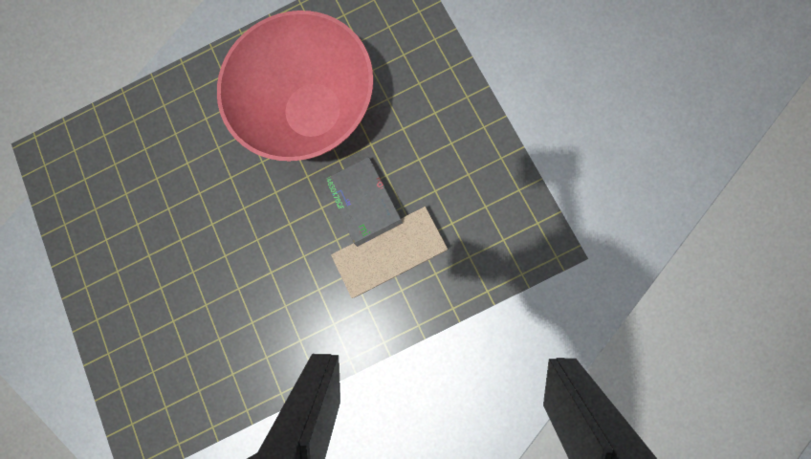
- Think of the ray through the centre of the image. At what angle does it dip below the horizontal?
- 81°
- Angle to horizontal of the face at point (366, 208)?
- 14°
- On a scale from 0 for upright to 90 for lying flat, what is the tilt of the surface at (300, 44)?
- 38°
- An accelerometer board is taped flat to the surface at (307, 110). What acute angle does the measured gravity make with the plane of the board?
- 90°
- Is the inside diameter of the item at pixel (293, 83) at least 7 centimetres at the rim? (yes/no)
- yes
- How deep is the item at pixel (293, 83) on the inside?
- 5 centimetres
